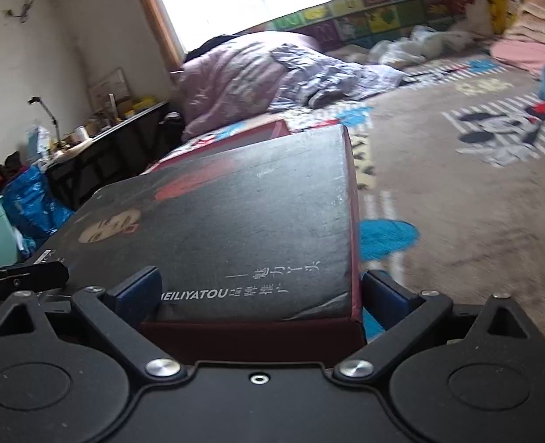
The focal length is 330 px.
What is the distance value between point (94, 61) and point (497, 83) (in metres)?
2.490

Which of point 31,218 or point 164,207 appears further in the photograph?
point 31,218

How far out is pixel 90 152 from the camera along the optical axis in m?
2.005

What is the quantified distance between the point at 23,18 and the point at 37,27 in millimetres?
151

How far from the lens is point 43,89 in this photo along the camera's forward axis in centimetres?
167.8

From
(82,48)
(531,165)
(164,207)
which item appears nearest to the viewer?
(164,207)

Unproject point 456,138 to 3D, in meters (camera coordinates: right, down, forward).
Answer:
(0.314, -0.134, 0.479)

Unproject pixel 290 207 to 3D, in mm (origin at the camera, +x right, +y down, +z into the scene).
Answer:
(9, -7, 158)

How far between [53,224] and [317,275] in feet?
5.141

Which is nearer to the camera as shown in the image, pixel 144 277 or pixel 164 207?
pixel 144 277

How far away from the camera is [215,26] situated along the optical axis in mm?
1753

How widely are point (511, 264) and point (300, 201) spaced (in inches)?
8.73

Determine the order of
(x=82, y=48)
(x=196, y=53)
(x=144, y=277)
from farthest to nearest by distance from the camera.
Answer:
(x=82, y=48)
(x=196, y=53)
(x=144, y=277)

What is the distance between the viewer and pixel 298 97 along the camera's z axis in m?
1.181

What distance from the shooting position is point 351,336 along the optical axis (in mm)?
99

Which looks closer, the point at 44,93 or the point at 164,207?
the point at 164,207

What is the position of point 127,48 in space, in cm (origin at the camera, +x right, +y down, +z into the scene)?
(-100.6, -119.0, 188.1)

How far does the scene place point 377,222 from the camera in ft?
1.236

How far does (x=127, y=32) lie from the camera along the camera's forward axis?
71.58 inches

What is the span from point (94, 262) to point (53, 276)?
0.096 feet

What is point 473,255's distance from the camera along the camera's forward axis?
0.876 feet

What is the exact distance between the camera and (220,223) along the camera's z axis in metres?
0.165

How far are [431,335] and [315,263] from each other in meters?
0.055
